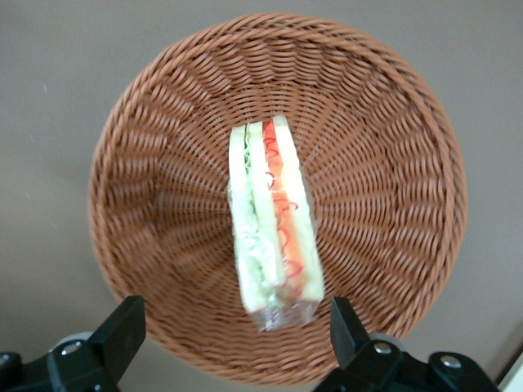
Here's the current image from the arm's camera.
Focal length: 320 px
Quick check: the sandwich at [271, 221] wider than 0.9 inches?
yep
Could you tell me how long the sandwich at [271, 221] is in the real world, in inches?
about 5.9 inches
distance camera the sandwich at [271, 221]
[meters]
about 0.197 meters
